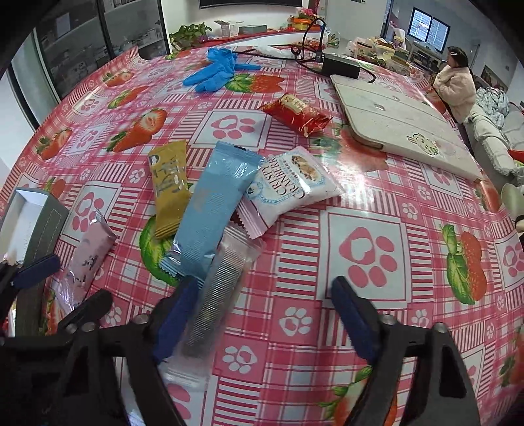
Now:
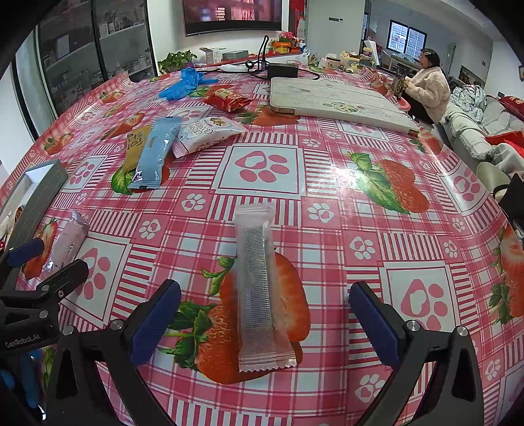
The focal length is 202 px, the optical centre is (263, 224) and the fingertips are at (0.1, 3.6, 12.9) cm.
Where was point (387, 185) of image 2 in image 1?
[465, 272]
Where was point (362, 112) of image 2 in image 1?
[442, 154]
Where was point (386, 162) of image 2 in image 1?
[465, 236]
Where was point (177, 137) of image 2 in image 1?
[245, 192]
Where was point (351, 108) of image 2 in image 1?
[432, 147]
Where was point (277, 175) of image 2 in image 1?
[387, 274]
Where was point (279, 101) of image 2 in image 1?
[361, 125]
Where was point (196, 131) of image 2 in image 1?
[275, 185]
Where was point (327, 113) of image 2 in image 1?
[414, 155]
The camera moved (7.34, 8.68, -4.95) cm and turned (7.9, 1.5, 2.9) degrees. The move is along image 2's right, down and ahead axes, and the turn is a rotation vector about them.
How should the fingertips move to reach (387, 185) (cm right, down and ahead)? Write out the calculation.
Same point in image 1: (465, 272)
Lens distortion: too large to triangulate
Estimated depth ~ 16.1 cm
Right of the camera ~ 11.6 cm
Down from the camera ~ -3.6 cm
Offset = (right, down, depth) - fingertips = (11.6, -3.6, 16.1) - (0.1, 3.6, 12.9) = (11.5, -7.2, 3.2) cm
Would closing now pinch that exact spot? no
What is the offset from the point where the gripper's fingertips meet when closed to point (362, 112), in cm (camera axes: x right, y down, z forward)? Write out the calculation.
Same point in image 1: (442, 154)
Lens distortion: noticeable, but triangulation still works here
With the camera's turn undone = (442, 154) rotated by (-7.9, -1.5, -2.9) degrees = (423, 177)
Shift in y = 177 - 112 = 65 px
Pixels from centre = 177 - 224 = -47 px
Depth = (focal length * move down - pixels from centre * move ahead) / shift = (202 * 8.68 - (-47) * (-4.95)) / 65 = (1753.36 - 232.65) / 65 = 1520.71 / 65 = 23.4 cm
Right of the camera ~ 14.3 cm
Down from the camera ~ -16.1 cm
Offset = (right, down, depth) - fingertips = (14.3, -16.1, 23.4) - (0.1, 3.6, 12.9) = (14.2, -19.7, 10.5) cm
Would closing now pinch that exact spot? no
